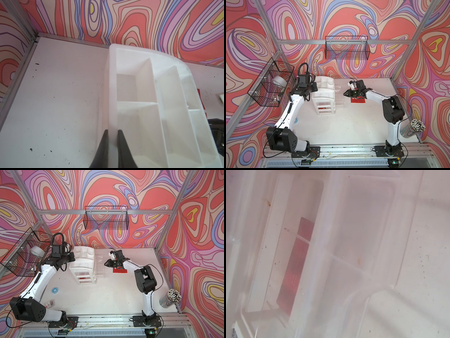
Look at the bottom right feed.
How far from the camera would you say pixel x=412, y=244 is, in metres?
0.192
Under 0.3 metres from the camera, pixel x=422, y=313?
yes
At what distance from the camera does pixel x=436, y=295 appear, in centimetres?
17.2
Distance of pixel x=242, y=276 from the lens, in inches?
6.1
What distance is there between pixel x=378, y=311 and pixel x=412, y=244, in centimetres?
7.9
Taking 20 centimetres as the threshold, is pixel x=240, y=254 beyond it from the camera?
no
